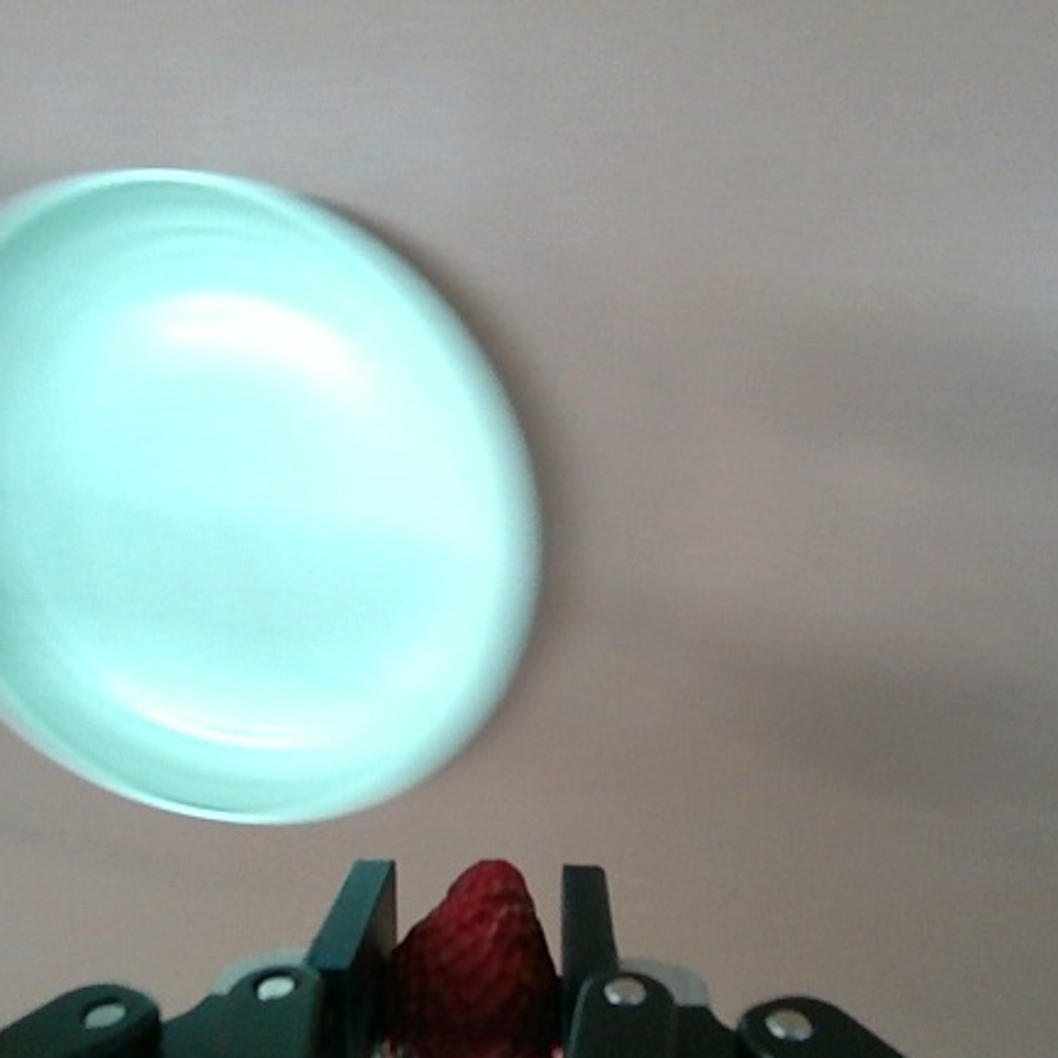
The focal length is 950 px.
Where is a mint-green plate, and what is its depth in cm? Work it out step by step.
Position in the image: (210, 505)
Endpoints: (207, 176), (207, 815)
Span in the image = 815 - 176 = 639 px
Actual span ≈ 19.7 cm
Distance from the camera = focal length × actual span / span in the image = 950 × 19.7 / 639 = 29.3 cm
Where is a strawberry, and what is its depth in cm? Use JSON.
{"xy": [469, 976], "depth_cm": 13.7}
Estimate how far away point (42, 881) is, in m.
0.370
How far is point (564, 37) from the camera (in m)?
0.246
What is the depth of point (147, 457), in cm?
29.8
